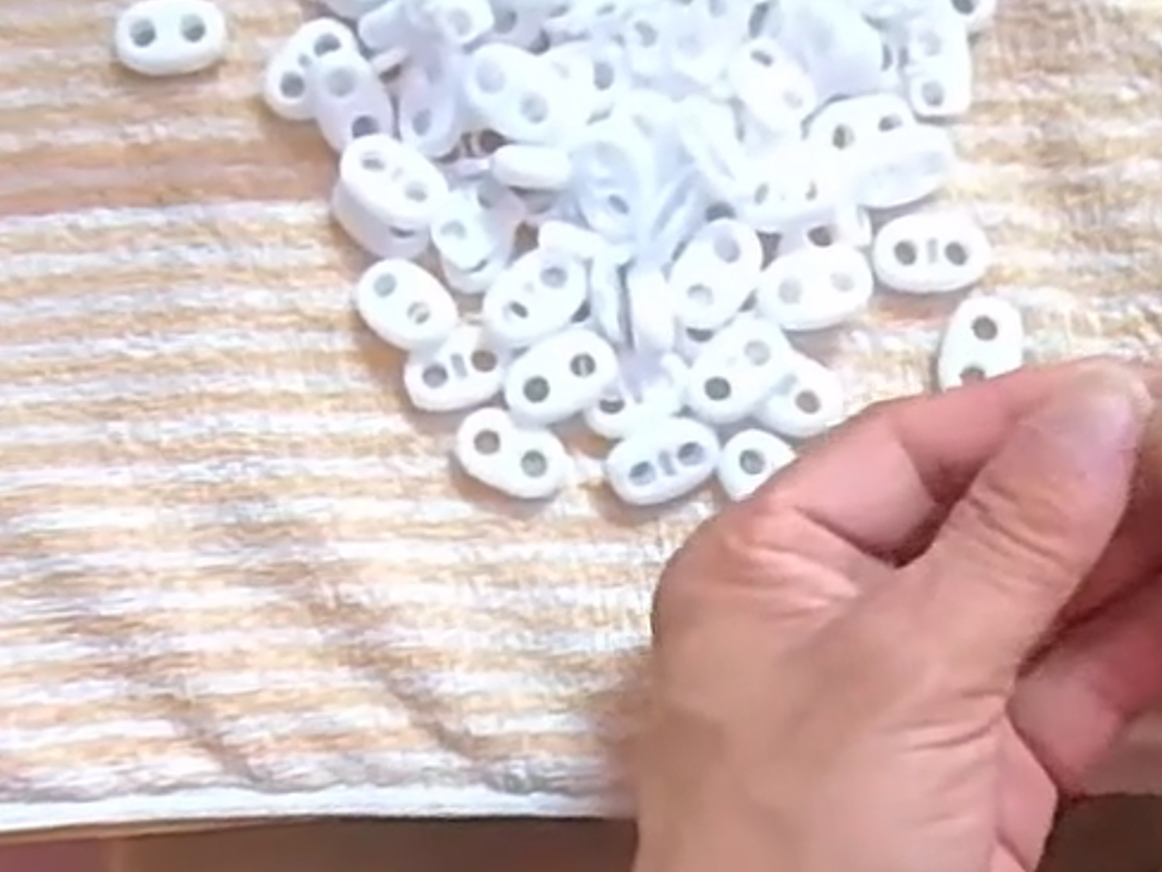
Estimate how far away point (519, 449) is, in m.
0.302
